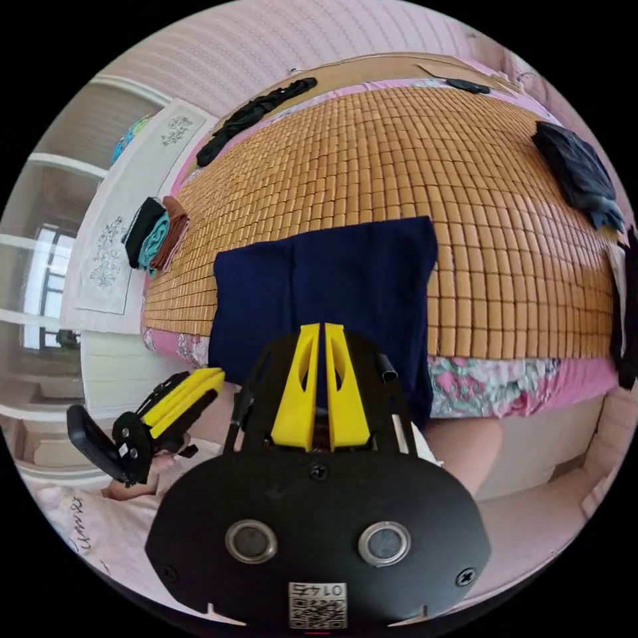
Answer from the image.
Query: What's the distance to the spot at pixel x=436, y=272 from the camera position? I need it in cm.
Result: Looks like 24.2 centimetres.
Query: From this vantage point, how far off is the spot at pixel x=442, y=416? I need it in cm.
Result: Approximately 23.3 centimetres.
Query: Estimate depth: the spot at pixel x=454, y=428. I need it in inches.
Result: Around 9.1 inches.
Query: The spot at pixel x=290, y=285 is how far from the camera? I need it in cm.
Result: It's roughly 33.5 centimetres from the lens.
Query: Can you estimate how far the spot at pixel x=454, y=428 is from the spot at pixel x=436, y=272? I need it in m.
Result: It comes to 0.254 metres.
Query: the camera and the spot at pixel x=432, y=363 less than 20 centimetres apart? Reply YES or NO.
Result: NO
